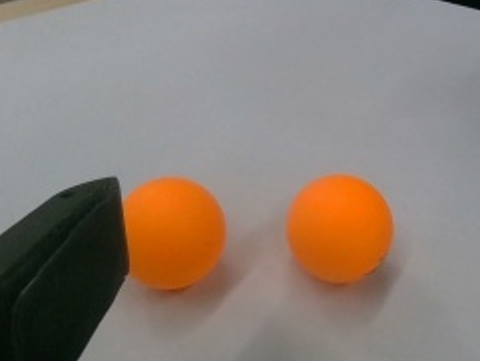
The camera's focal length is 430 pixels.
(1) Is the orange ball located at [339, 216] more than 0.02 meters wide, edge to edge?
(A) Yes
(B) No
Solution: A
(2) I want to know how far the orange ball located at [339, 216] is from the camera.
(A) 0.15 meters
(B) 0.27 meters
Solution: A
